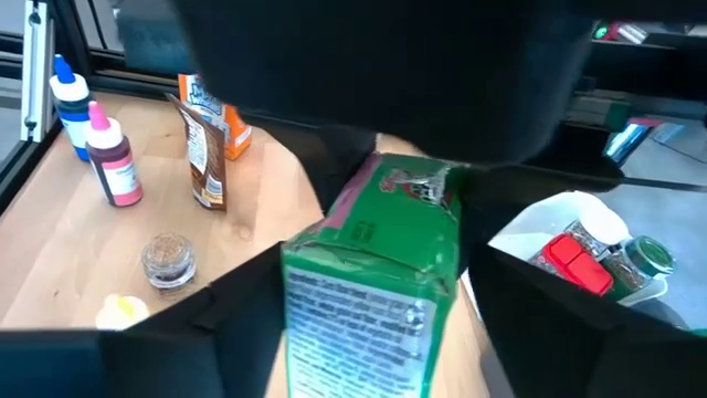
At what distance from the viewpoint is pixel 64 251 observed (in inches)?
13.09

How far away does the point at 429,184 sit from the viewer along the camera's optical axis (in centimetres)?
10.6

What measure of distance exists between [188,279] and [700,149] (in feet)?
12.53

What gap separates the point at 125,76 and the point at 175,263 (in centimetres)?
33.4

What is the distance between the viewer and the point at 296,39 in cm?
4.0

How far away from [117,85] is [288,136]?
49.8cm

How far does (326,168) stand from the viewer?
11.6 cm

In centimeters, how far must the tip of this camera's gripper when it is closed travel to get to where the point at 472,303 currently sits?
33.4

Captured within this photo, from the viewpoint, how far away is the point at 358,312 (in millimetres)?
82

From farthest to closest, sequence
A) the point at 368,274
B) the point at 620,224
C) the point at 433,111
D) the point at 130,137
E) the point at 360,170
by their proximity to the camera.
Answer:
the point at 130,137
the point at 620,224
the point at 360,170
the point at 368,274
the point at 433,111

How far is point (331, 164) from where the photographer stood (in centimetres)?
11.3

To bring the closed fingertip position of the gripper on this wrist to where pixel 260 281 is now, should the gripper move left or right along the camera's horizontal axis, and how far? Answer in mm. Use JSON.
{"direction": "left", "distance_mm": 30}

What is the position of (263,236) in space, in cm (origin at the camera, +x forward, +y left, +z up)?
(39.5, 9.7, -4.3)

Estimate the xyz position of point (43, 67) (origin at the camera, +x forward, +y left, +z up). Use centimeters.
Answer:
(39.8, 34.5, 14.4)

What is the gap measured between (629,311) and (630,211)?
2542 millimetres

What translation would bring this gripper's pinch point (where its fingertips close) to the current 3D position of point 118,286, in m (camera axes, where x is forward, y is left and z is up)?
(0.214, 0.222, -0.064)

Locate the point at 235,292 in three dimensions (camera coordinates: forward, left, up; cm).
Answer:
(7.2, 2.3, -1.9)

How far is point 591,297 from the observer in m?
0.07

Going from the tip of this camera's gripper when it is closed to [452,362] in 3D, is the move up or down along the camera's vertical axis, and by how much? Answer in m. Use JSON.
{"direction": "down", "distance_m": 0.145}

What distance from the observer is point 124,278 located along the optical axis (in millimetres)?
330

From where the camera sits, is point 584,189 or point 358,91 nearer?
point 358,91

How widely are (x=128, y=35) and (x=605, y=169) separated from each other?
13.1 cm

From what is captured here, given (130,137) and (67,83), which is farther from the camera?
(130,137)

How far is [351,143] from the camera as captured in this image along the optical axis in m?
0.12

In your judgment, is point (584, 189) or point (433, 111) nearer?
point (433, 111)

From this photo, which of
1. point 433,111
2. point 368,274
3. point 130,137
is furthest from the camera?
point 130,137

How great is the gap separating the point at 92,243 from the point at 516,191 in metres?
0.39
